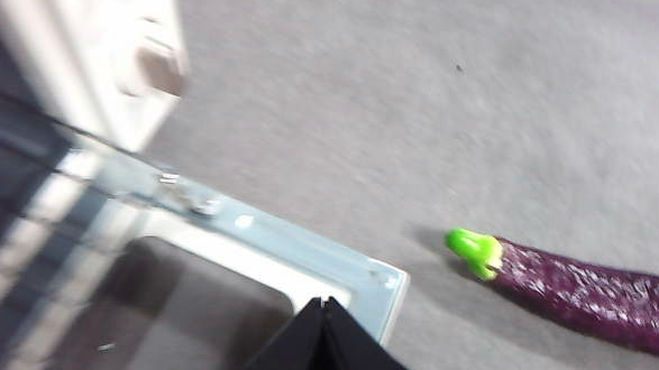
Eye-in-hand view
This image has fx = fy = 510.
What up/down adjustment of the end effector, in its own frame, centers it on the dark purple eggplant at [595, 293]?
Go 6.6 centimetres down.

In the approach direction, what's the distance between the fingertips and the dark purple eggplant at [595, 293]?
Around 13.6 centimetres to go.

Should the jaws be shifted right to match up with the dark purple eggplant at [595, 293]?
yes

